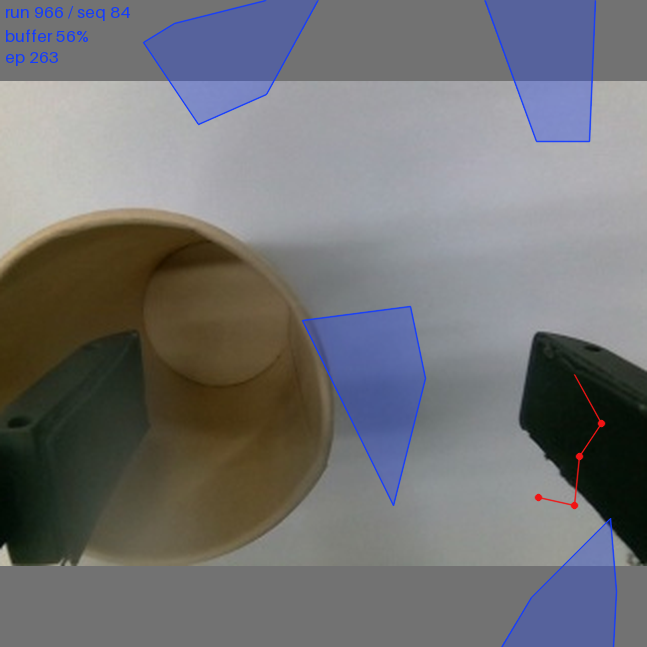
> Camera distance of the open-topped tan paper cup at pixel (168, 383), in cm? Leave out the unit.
14.9
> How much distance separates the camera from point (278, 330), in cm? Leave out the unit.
15.8
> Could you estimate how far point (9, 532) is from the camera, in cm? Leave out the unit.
6.0
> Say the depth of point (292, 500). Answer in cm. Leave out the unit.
8.6
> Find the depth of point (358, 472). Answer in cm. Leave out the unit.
17.9
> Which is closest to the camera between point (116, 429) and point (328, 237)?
point (116, 429)
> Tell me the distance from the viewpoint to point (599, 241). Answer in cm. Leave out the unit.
16.0
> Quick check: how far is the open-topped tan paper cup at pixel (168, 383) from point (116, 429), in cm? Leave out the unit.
7.2
